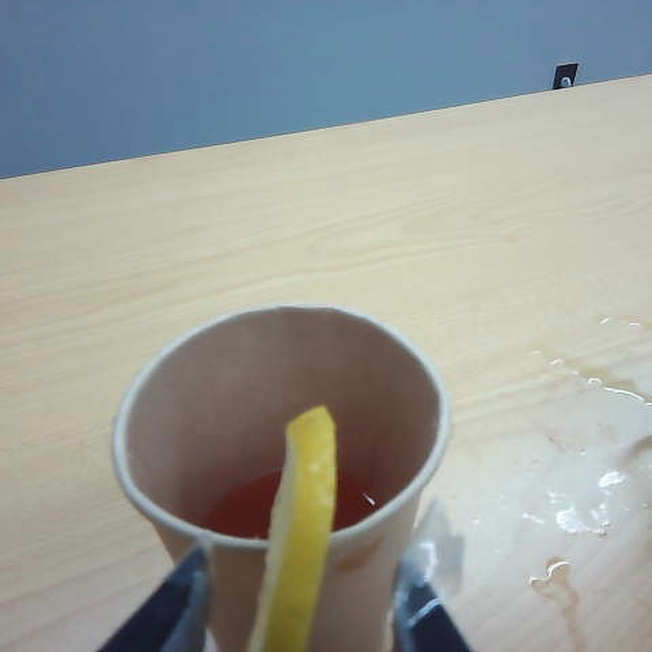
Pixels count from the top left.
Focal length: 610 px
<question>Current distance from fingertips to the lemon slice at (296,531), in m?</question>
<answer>0.012</answer>
